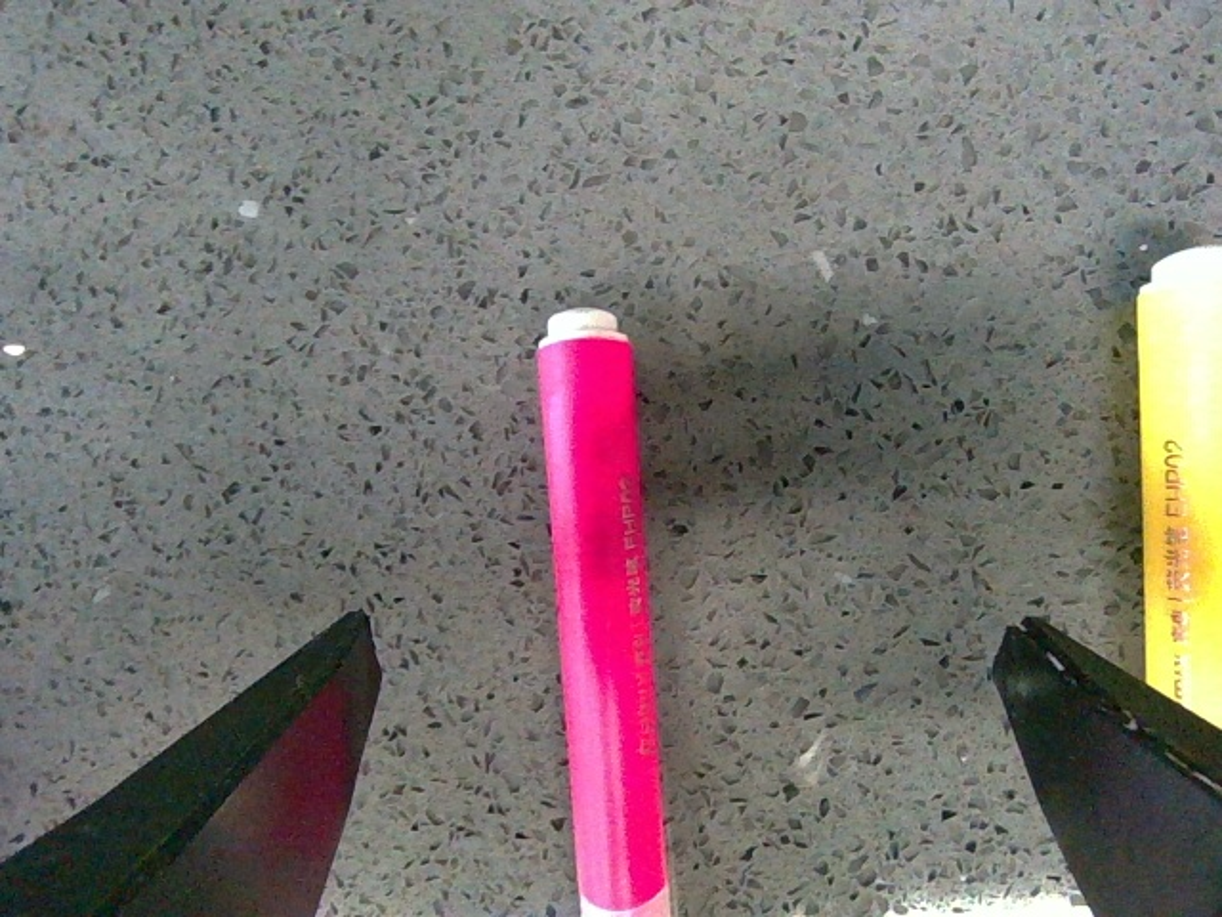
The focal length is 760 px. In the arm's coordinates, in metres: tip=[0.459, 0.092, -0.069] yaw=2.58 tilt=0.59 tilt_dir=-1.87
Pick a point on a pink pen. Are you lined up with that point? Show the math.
Pink pen: at (587, 390)
Where the gripper would land: (687, 606)
Gap right in the image: about -0.015 m
Gap up in the image: about 0.035 m
Image right, in the arm's axes = (cos(yaw), sin(yaw)) = (cos(2.58), sin(2.58)) = (-0.846, 0.533)
Image up, in the arm's axes = (-sin(yaw), cos(yaw)) = (-0.533, -0.846)
Move = gap right * image right + gap up * image up = -0.015 * (-0.846, 0.533) + 0.035 * (-0.533, -0.846) = (-0.006, -0.038) m
New position = tip + move = (0.459, 0.092) + (-0.006, -0.038) = (0.453, 0.054) m
Length of the move = sqrt((-0.006)^2 + (-0.038)^2) = 0.038 m
Lined up (within 0.02 m)? 0.038 >= 0.02, so no
